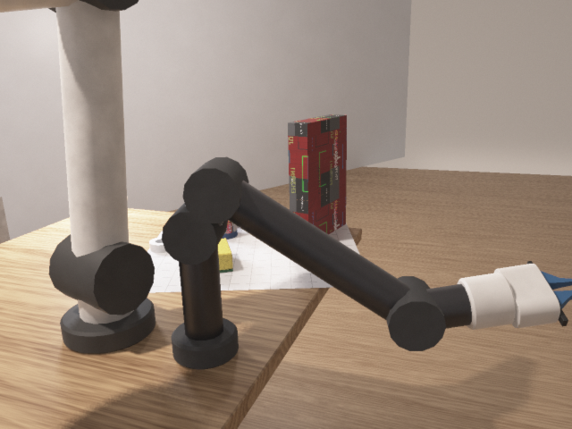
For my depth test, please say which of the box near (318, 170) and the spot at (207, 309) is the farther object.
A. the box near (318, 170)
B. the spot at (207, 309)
A
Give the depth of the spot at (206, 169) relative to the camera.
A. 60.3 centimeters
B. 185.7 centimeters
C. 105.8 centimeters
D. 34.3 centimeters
A
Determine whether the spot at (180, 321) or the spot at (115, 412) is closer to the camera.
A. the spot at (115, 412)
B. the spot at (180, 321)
A
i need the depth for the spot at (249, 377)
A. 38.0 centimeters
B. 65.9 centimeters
B
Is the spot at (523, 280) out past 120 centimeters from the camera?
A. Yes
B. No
B
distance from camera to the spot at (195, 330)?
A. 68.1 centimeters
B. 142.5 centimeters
A
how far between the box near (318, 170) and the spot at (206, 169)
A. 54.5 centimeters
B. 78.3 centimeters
A
